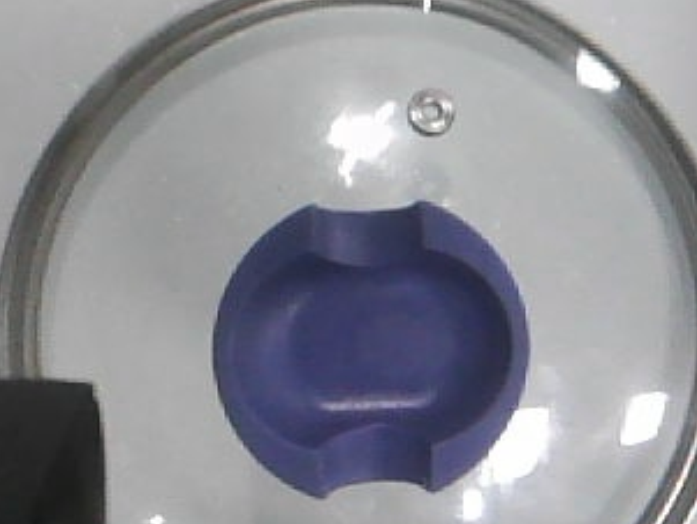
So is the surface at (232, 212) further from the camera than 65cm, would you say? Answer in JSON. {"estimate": false}
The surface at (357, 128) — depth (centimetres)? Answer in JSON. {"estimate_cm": 27.4}
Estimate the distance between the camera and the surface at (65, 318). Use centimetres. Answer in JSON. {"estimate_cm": 27.7}
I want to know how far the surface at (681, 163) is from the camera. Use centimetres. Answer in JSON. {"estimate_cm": 26.8}
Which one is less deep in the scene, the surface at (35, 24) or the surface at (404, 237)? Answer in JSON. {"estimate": "surface at (404, 237)"}
